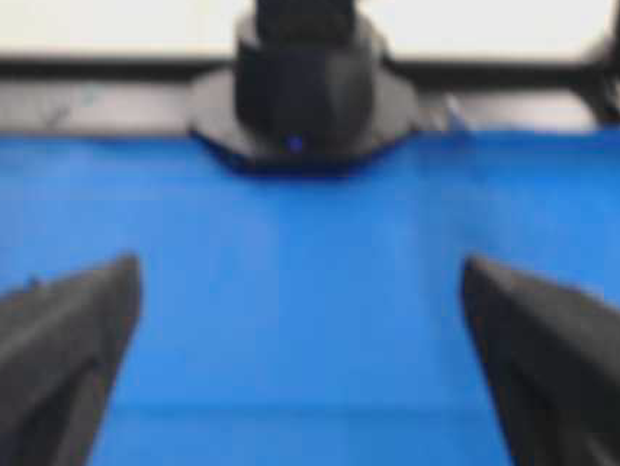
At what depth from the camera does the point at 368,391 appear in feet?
1.810

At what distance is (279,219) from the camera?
71.1 centimetres

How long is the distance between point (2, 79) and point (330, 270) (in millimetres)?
469

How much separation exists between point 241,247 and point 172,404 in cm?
16.9

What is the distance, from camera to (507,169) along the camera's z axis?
2.579ft

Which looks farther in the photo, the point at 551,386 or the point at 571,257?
the point at 571,257

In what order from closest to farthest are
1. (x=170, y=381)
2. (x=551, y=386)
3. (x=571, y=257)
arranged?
(x=551, y=386) → (x=170, y=381) → (x=571, y=257)

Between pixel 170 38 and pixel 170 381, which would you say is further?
pixel 170 38

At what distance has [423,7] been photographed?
11.119ft

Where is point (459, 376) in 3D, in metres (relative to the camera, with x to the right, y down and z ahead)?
(0.091, 0.087, 0.564)

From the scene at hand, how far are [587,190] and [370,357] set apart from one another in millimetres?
284

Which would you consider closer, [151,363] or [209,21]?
[151,363]

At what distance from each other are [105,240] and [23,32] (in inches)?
109.36

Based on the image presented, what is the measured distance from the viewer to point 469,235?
2.291 ft

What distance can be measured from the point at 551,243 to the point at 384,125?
18.9 cm

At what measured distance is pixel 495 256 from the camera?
0.676 meters

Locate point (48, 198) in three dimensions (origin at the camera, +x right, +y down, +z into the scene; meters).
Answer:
(-0.209, -0.028, 0.734)

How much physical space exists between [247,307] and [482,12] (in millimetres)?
2962

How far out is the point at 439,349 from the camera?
58.6 cm

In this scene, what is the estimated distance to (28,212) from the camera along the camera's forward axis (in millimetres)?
714

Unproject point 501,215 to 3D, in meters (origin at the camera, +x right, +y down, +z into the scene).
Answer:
(0.149, -0.014, 0.724)

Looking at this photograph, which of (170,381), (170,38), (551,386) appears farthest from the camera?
(170,38)

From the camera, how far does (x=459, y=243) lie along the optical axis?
2.264 ft
